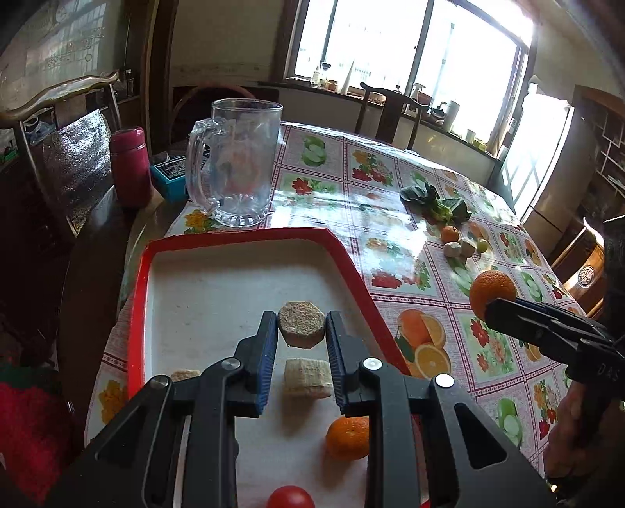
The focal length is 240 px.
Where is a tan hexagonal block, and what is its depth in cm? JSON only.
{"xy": [302, 323], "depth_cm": 11.3}
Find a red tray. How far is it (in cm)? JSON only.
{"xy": [340, 256], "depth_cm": 25.7}
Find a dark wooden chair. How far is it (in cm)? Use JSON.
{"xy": [387, 111], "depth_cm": 123.3}
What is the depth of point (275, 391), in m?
0.165
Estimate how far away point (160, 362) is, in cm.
15.9
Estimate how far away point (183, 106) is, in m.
1.370
